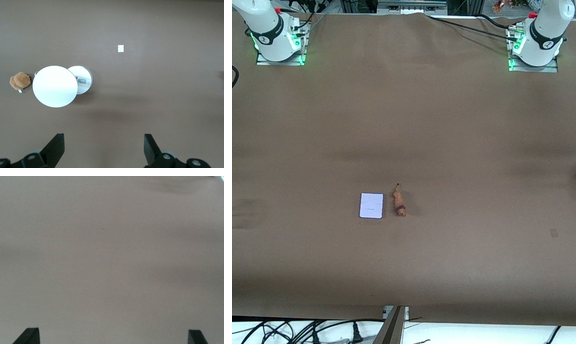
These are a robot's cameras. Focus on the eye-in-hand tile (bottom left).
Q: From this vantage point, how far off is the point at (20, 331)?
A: 62.4 cm
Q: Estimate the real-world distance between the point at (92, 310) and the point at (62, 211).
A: 23.5 cm
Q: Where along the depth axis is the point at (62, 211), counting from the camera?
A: 51.3 cm
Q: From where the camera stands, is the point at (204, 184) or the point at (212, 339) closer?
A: the point at (204, 184)
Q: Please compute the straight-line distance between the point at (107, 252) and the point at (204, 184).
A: 24.1 cm
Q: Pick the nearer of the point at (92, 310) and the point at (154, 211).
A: the point at (154, 211)
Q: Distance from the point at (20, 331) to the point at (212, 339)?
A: 45.7 cm
